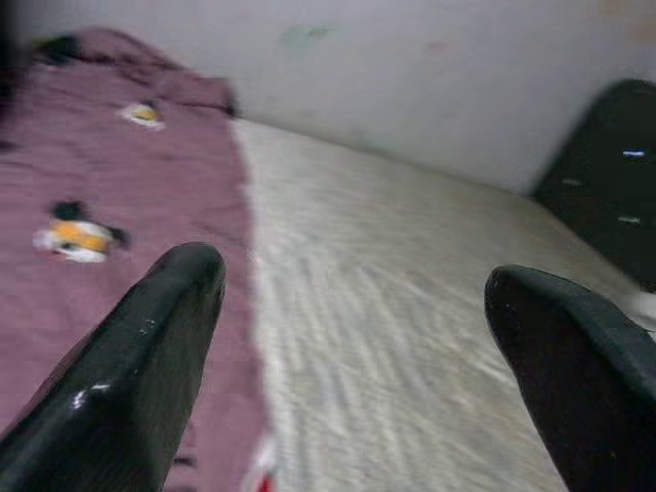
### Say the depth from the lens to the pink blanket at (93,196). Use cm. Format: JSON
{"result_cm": 67.6}

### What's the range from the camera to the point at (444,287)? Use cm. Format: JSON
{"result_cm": 88.4}

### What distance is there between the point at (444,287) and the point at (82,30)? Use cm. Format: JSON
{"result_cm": 108.2}

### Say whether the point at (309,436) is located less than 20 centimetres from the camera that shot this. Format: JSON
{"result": false}

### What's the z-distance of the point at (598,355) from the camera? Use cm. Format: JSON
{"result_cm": 6.5}

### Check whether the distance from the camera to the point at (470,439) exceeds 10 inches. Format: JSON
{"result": true}

